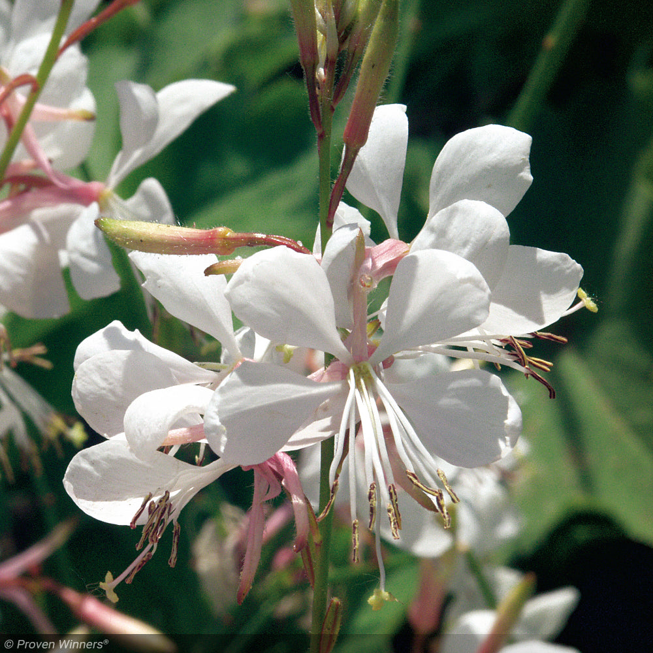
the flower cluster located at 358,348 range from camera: 107mm
